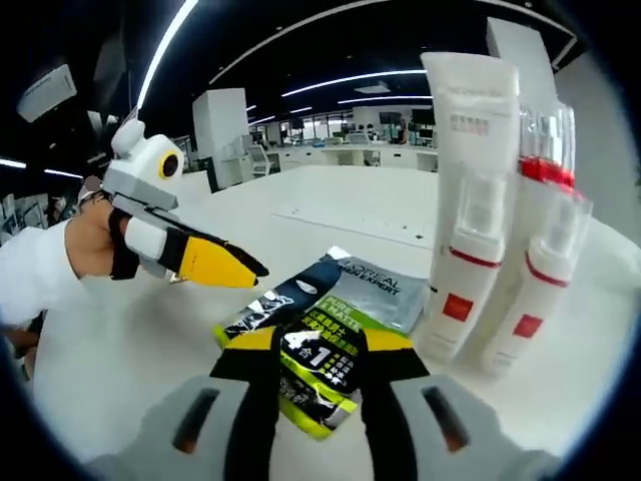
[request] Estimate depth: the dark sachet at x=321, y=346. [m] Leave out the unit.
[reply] 0.13
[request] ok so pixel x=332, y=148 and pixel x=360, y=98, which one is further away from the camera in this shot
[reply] pixel x=360, y=98
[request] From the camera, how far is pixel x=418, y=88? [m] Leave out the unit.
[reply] 3.84
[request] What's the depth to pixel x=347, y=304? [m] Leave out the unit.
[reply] 0.17
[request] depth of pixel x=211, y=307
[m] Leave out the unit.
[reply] 0.18
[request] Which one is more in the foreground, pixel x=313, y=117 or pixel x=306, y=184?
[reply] pixel x=306, y=184
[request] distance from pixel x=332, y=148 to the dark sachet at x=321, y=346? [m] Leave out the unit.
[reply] 2.68
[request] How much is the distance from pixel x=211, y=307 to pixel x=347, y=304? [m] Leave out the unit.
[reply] 0.13
